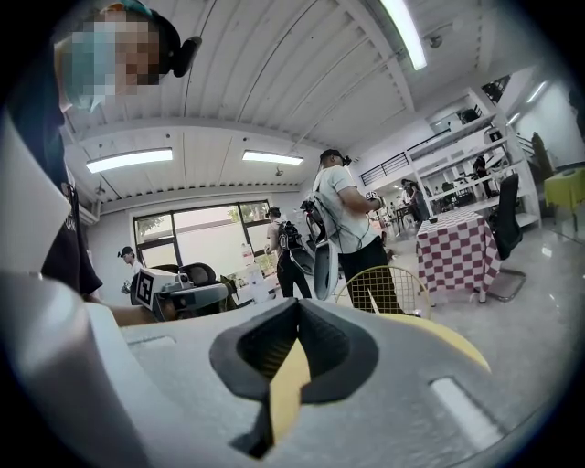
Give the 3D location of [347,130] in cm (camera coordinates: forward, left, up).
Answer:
(255.0, -117.3, 220.9)

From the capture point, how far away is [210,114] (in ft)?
4.527

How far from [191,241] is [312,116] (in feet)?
12.167

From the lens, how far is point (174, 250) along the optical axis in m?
2.624

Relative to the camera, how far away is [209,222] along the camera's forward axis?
328.1cm

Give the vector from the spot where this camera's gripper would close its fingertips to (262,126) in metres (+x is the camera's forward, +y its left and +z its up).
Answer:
(1.834, 0.513, 1.766)

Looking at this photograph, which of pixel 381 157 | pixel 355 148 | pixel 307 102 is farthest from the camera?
pixel 381 157

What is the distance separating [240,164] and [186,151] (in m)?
1.172

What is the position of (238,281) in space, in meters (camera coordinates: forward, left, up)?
(3.199, 1.401, -1.280)

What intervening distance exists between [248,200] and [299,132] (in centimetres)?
242.0

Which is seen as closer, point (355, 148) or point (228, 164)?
point (228, 164)

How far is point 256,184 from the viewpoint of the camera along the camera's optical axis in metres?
3.884

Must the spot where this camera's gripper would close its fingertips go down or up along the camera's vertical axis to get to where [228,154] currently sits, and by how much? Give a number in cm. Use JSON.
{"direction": "up", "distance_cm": 150.5}

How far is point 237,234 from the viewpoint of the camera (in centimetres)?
363.6

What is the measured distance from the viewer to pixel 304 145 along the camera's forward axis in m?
2.450

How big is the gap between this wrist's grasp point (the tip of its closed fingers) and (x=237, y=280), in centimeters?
360.4

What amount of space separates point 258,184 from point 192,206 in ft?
6.245

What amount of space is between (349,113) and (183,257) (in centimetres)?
466.7

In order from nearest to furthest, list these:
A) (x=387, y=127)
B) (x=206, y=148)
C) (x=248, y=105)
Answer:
(x=248, y=105), (x=206, y=148), (x=387, y=127)

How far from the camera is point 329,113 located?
2.005 meters

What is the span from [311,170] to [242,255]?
3.126 metres

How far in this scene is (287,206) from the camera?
4.391 meters

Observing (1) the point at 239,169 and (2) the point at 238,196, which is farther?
(2) the point at 238,196

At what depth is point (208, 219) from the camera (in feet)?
10.769

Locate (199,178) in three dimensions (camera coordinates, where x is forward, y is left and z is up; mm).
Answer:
(2637, 2109, 1159)

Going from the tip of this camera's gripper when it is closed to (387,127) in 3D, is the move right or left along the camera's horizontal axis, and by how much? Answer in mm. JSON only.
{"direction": "right", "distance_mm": 2236}

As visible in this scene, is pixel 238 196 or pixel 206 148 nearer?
pixel 206 148
